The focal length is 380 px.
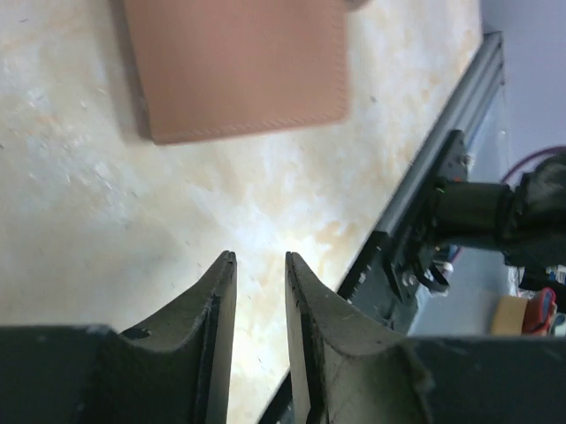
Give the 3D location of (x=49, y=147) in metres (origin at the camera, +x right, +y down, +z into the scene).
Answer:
(-0.077, -0.021, 0.120)

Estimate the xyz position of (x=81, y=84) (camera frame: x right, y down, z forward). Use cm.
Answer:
(-6.9, -4.4, 12.6)

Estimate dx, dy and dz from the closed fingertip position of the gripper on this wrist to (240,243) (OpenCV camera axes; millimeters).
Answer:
(-13, -3, 47)

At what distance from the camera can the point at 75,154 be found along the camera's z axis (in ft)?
0.418

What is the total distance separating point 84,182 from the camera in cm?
13.1

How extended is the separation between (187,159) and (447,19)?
34.5cm

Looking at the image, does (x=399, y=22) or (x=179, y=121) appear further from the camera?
(x=399, y=22)

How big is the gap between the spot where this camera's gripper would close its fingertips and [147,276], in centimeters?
4.8

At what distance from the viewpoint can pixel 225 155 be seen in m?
0.180

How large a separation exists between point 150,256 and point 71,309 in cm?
3.6

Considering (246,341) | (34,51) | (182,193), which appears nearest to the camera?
(34,51)

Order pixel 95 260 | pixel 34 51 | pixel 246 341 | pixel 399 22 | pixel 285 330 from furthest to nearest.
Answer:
pixel 399 22 > pixel 285 330 > pixel 246 341 > pixel 95 260 > pixel 34 51

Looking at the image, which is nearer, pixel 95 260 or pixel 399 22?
pixel 95 260

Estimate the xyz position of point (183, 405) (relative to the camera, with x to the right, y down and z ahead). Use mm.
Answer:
(-15, 30, 58)

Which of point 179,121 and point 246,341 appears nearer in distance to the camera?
point 179,121

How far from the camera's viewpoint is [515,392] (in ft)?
0.102

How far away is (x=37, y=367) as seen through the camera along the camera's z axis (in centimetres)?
3.0

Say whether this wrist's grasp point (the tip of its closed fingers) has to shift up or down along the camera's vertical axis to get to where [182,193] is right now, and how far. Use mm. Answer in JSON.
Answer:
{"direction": "up", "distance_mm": 27}

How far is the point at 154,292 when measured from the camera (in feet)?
0.519

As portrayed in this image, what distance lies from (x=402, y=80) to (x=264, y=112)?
0.227 m

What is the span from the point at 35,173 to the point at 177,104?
0.052 metres

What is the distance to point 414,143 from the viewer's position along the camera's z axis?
0.354 meters

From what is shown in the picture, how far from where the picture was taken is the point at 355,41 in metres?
0.260

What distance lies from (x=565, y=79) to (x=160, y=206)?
0.606 metres

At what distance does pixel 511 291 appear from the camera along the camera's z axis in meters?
0.801

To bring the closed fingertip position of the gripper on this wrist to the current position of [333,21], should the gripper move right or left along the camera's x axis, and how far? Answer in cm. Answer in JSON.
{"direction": "right", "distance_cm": 2.6}

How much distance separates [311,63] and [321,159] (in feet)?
0.369
